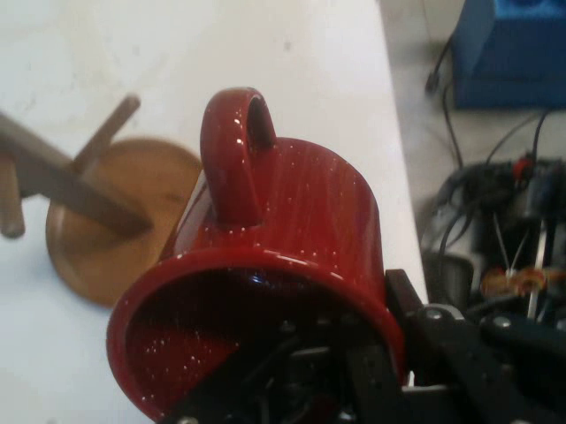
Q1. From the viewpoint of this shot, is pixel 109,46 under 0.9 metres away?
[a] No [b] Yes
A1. b

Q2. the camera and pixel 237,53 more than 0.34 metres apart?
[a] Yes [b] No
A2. a

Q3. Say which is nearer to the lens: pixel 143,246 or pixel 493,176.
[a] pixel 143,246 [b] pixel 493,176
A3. a

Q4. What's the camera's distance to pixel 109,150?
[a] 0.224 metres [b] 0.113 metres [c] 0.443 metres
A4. c

